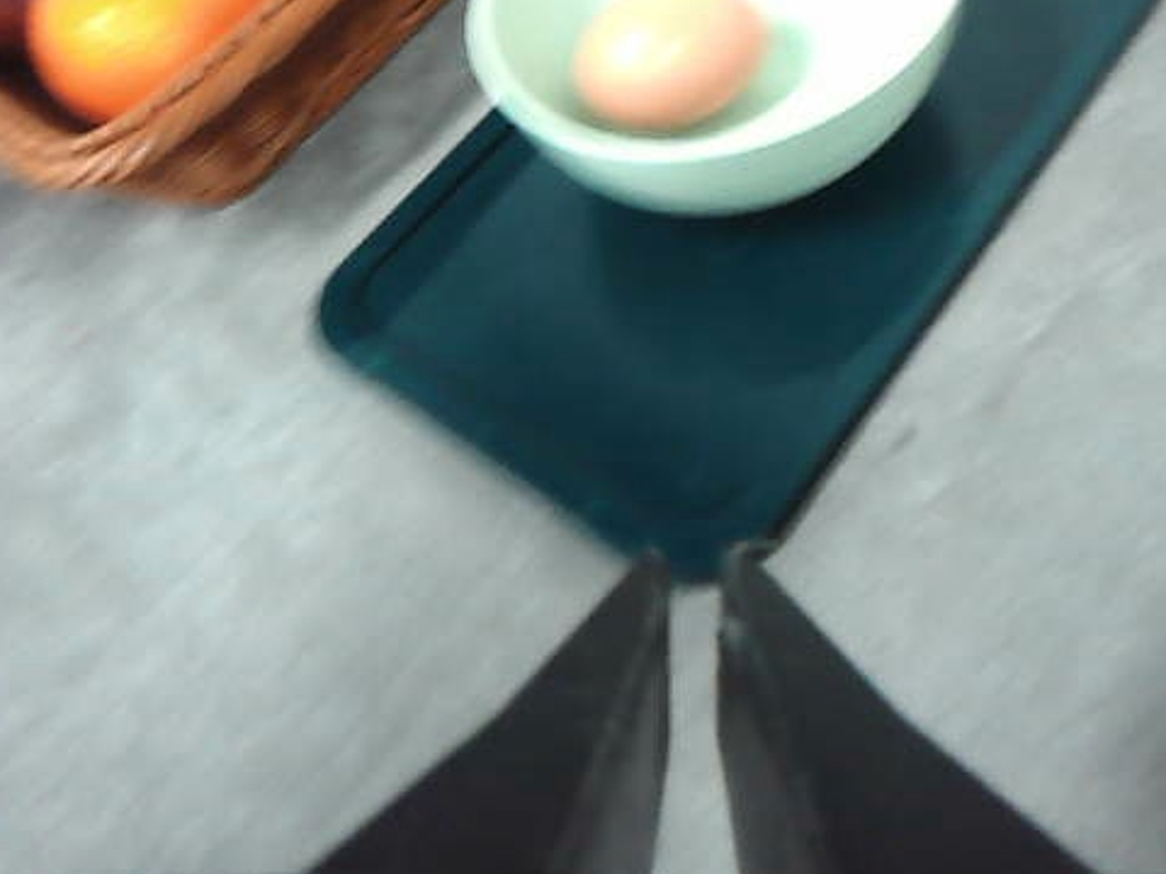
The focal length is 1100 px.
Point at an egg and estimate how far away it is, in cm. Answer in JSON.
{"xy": [674, 52], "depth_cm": 30.8}
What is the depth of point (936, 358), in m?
0.29
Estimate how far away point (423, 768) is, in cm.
25.7
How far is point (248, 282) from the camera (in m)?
0.35
